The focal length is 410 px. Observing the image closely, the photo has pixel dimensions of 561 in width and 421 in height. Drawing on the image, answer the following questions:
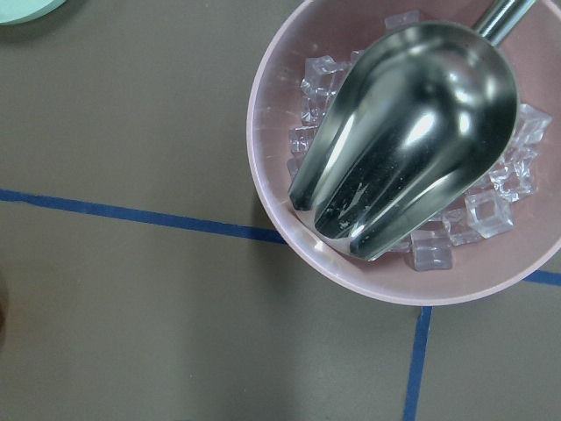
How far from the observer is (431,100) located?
0.776ft

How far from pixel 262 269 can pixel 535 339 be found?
0.720 feet

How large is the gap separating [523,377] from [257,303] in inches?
8.49

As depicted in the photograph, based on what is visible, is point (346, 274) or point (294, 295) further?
point (294, 295)

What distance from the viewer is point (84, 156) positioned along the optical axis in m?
0.344

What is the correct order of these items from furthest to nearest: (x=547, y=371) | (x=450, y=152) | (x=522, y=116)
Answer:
(x=547, y=371) → (x=522, y=116) → (x=450, y=152)

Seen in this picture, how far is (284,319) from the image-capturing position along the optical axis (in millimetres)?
329

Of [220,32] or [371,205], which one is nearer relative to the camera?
[371,205]

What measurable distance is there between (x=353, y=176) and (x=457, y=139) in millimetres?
64

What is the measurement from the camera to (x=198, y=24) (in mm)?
337

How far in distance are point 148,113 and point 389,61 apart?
0.203 m

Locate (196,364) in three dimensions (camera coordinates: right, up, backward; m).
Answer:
(-0.070, -0.128, -0.335)

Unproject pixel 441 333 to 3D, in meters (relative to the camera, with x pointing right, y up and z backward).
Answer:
(0.126, -0.098, -0.319)

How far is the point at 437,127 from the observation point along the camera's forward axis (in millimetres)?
240

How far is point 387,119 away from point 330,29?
0.255 feet

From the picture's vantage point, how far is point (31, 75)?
1.142ft

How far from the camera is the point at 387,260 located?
27.7cm

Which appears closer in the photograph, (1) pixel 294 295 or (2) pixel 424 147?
(2) pixel 424 147

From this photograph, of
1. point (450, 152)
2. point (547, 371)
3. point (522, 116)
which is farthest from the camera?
point (547, 371)

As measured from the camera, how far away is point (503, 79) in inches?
8.74

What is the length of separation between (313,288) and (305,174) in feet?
0.353

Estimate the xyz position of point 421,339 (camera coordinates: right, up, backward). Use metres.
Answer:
(0.110, -0.103, -0.320)

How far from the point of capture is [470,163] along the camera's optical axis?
0.238m
